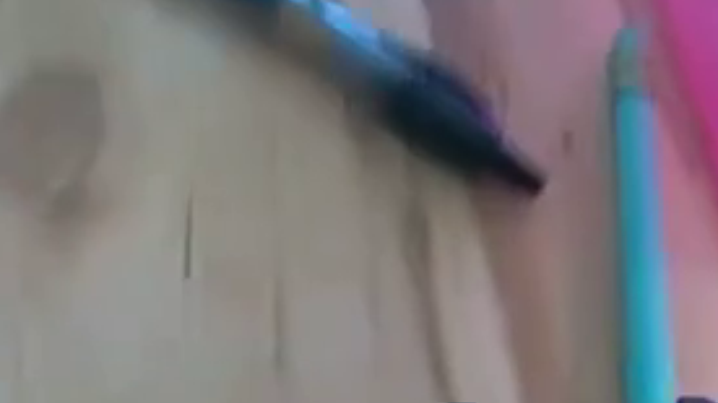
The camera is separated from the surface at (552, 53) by 6.5 in.
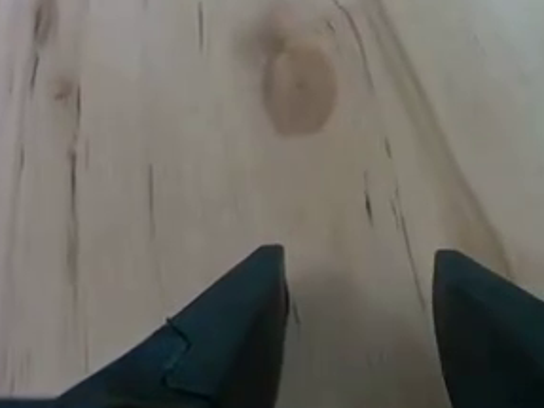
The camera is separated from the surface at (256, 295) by 3.4 in.
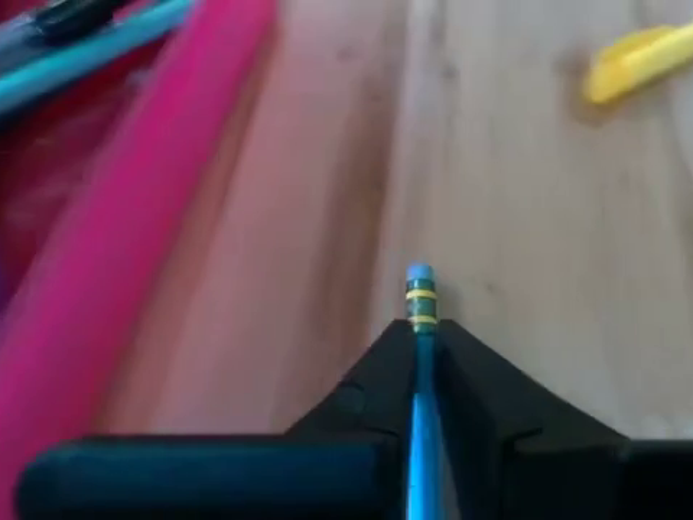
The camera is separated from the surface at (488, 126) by 6.0 in.
